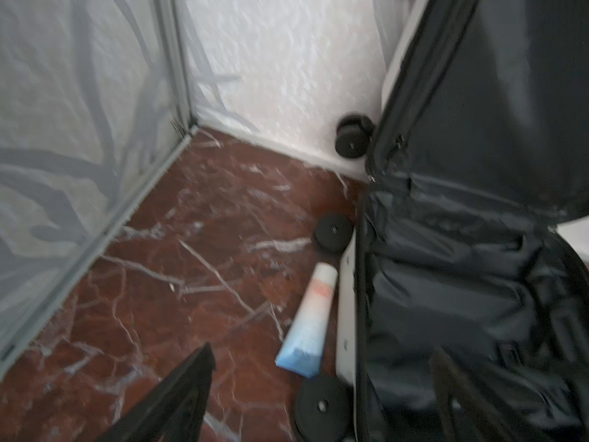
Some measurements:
Turn the image a quarter turn counterclockwise. Which of the tube or the wheel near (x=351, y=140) would then be further right?

the tube

Would at least one of these be false in the camera view: 'the wheel is left of the gripper', 'the gripper is right of the wheel'?

yes

Ranking the objects by how close they appear to the image's bottom edge, closest first, does the tube rank above the wheel?

yes

